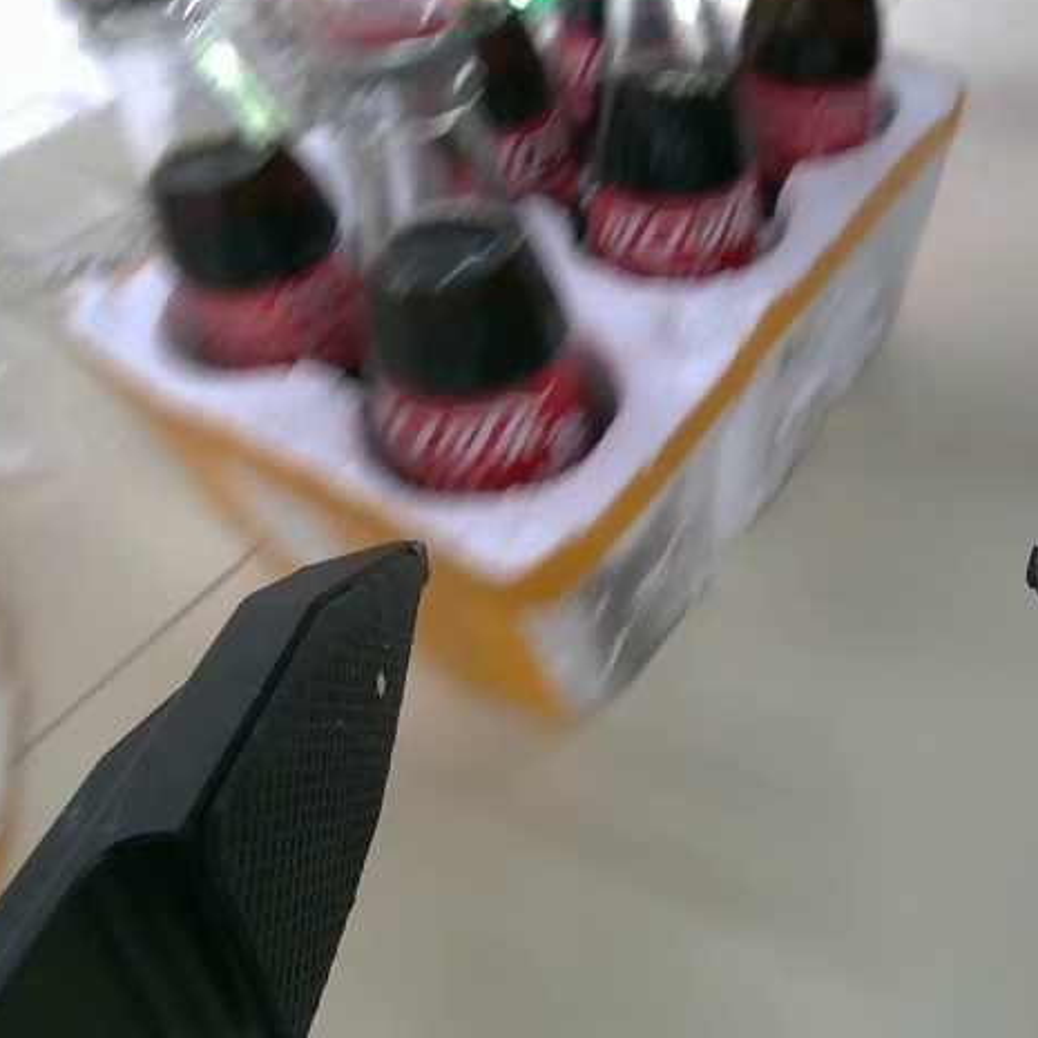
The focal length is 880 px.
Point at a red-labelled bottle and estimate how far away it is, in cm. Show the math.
Location: (673, 206)
Edges: (599, 122), (746, 122)
Apparent size = 746 − 599 = 147 px
Actual size ≈ 4.1 cm
Distance from the camera = focal length × actual size / apparent size = 880 × 4.1 / 147 = 24.5 cm
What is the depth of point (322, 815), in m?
0.072
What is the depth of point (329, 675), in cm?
7.5
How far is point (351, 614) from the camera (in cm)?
8.1
